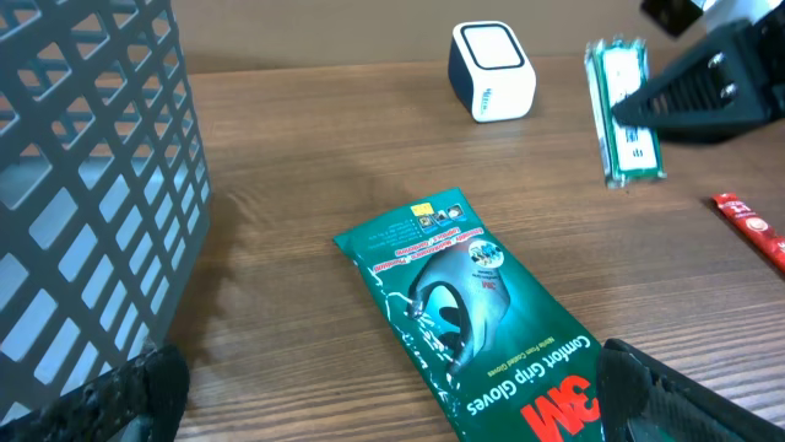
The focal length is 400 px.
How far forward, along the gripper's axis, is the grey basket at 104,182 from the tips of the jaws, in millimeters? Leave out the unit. 111
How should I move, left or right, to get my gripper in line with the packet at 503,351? right
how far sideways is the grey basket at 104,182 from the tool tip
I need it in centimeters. 14.1 left
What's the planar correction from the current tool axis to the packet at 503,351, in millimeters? 80 right, 139 down
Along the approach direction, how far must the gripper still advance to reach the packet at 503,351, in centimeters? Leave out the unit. 14.7
